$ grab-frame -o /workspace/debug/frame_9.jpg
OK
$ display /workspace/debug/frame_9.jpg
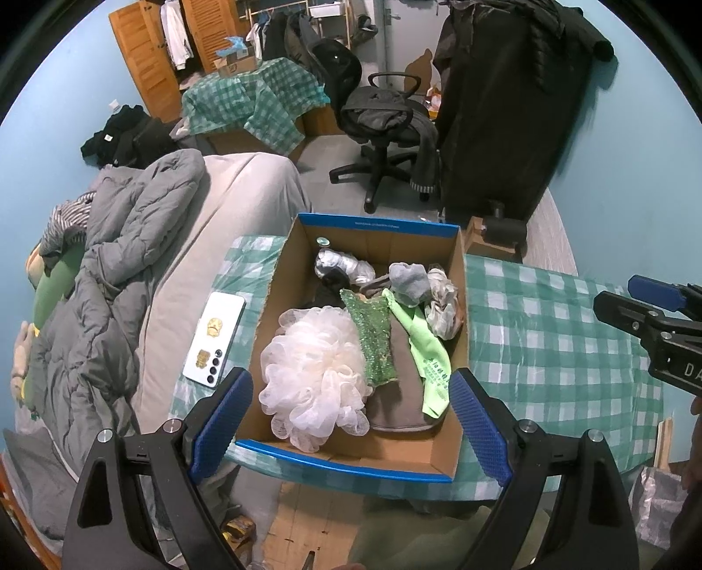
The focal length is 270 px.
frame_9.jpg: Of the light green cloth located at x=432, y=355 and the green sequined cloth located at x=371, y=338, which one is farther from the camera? light green cloth
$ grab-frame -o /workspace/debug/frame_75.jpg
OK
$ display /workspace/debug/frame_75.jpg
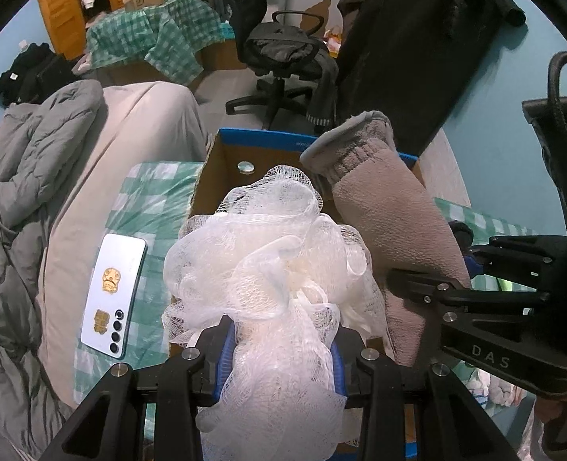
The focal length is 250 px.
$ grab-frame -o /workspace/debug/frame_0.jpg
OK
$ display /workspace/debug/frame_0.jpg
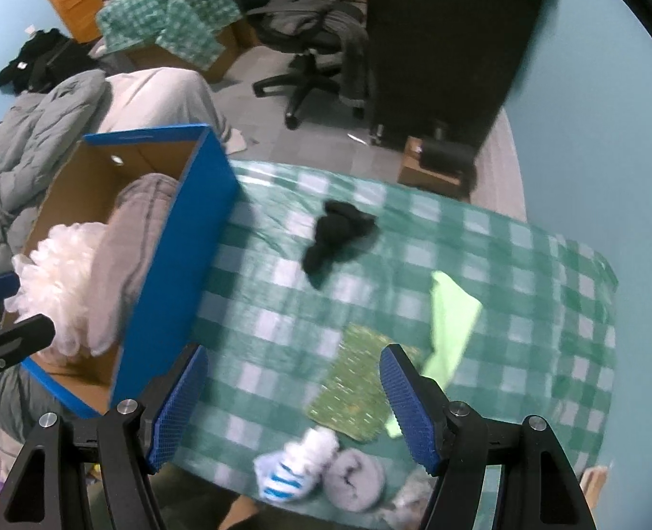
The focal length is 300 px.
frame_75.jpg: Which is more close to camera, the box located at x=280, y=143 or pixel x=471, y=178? box located at x=280, y=143
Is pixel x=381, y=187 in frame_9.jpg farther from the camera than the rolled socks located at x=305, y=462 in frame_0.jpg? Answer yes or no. Yes
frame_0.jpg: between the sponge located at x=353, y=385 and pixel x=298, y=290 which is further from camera pixel x=298, y=290
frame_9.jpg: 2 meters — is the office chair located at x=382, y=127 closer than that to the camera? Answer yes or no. Yes
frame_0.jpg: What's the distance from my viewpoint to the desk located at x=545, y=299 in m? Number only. 0.312
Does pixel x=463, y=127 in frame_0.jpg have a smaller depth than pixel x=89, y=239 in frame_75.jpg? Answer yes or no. No
